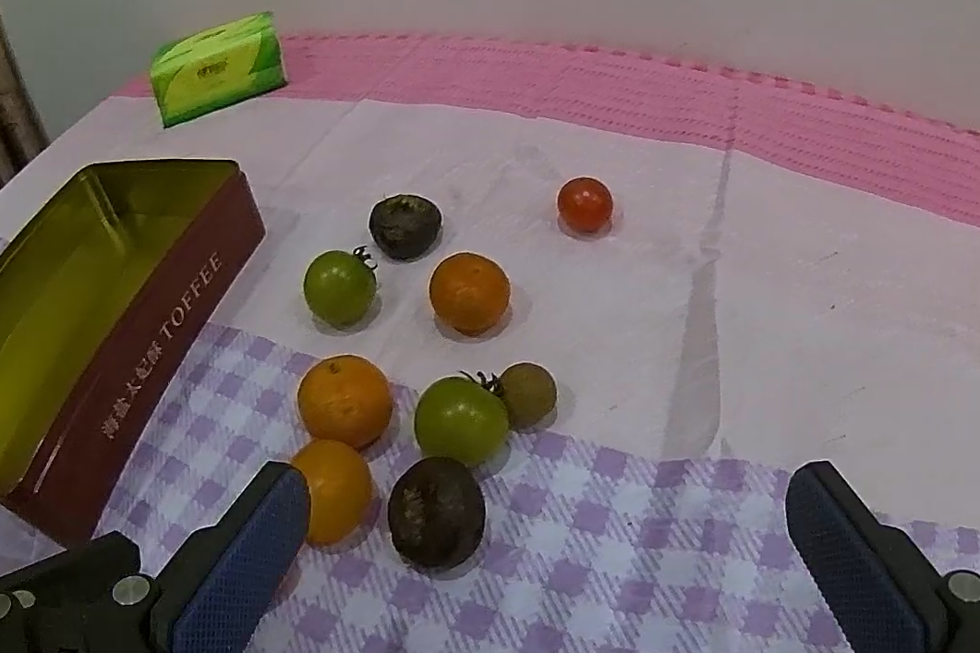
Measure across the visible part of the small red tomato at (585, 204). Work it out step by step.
Real size: about 3.2 cm
Endpoints: (565, 184), (605, 225)
Size in the image = sqrt((605 - 565)^2 + (225 - 184)^2) = 57 px
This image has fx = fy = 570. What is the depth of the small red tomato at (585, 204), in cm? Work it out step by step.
Depth = focal length * real size / size in the image = 570 * 3.2 / 57 = 32.0 cm
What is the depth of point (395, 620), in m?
0.18
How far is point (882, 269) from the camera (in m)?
0.30
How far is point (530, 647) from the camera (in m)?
0.17
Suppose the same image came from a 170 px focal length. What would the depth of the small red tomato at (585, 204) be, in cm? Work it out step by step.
Depth = focal length * real size / size in the image = 170 * 3.2 / 57 = 9.5 cm
